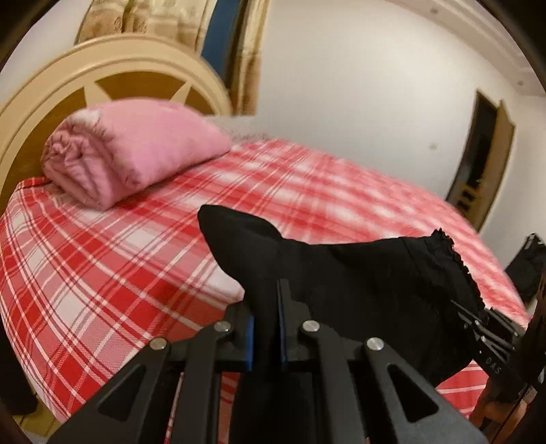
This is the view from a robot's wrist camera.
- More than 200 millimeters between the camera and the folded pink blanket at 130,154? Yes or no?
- Yes
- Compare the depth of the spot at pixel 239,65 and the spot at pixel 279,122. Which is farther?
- The spot at pixel 279,122
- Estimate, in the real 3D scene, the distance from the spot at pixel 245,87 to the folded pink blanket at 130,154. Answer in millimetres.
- 1499 millimeters
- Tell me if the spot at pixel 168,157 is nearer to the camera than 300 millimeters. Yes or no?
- No
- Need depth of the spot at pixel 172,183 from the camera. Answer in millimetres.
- 472 millimeters
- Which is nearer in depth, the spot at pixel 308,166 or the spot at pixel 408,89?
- The spot at pixel 308,166
